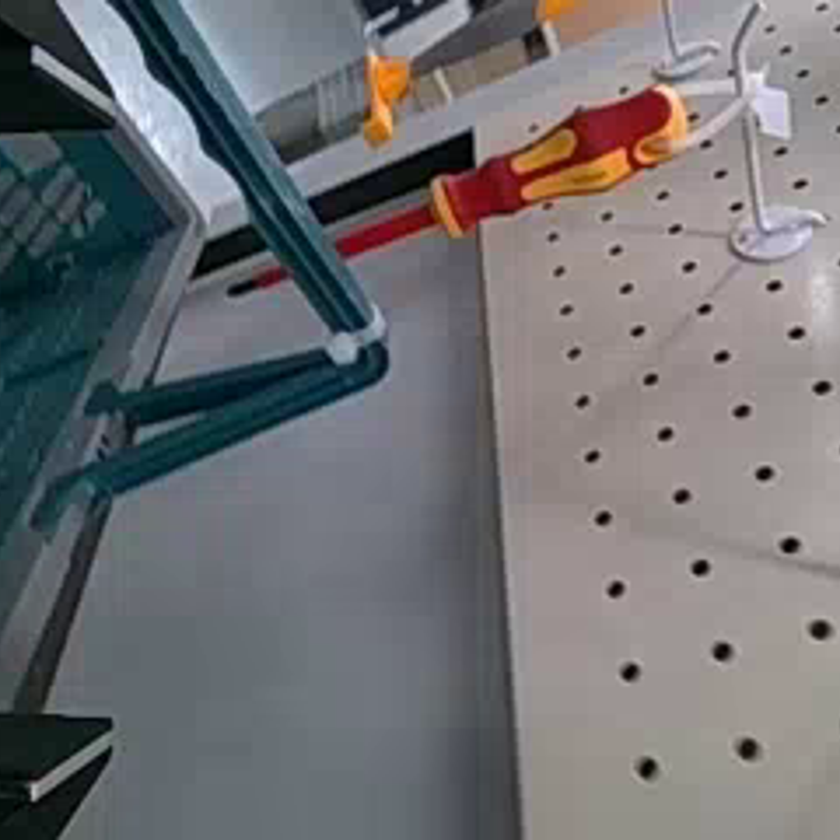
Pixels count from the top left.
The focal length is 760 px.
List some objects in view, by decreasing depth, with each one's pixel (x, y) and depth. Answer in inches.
- white pegboard hook: [684, 61]; 17.2 in
- white pegboard hook: [771, 232]; 12.8 in
- red and yellow screwdriver: [600, 148]; 10.8 in

